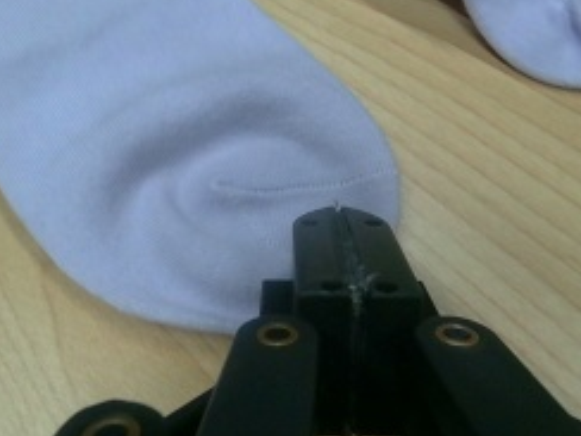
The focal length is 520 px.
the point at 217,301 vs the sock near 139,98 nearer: The point at 217,301.
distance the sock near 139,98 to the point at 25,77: 3.3 centimetres.
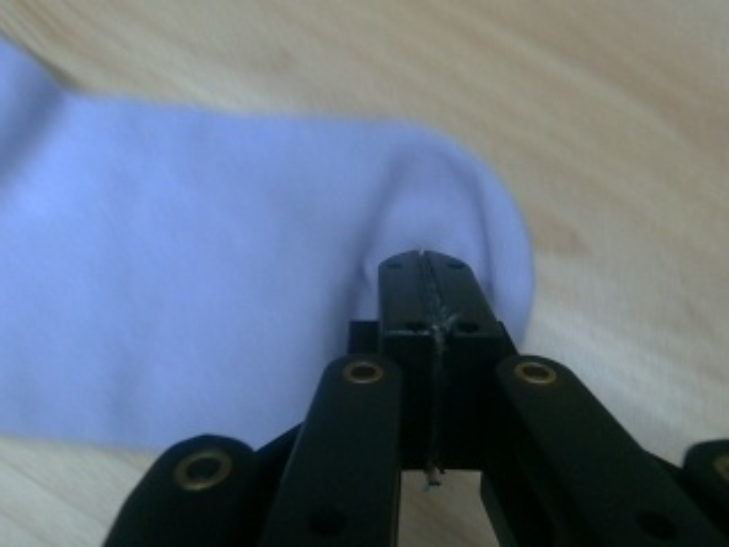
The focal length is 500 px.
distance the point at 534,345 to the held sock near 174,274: 8.8 centimetres.
